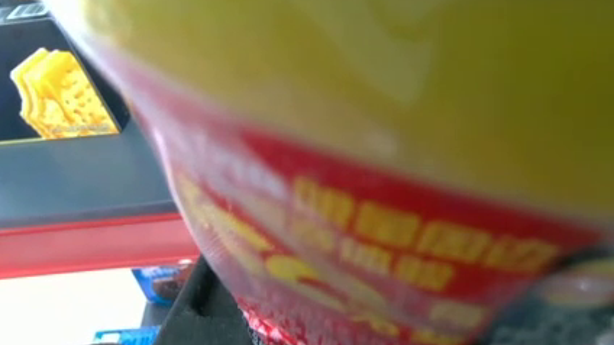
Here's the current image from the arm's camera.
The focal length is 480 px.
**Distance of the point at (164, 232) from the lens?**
The range from the camera to the point at (164, 232) is 33.7 cm.

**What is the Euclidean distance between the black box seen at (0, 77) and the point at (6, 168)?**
Taking depth into account, the black box seen at (0, 77) and the point at (6, 168) are 7.2 cm apart.

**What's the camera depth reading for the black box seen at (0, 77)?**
The range from the camera to the black box seen at (0, 77) is 35.5 cm.

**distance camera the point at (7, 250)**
The point at (7, 250) lies at roughly 35.1 cm from the camera.

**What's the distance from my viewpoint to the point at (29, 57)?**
The depth at the point at (29, 57) is 34.3 cm.

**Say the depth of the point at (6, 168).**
From where the picture was taken, the point at (6, 168) is about 37.9 cm away.

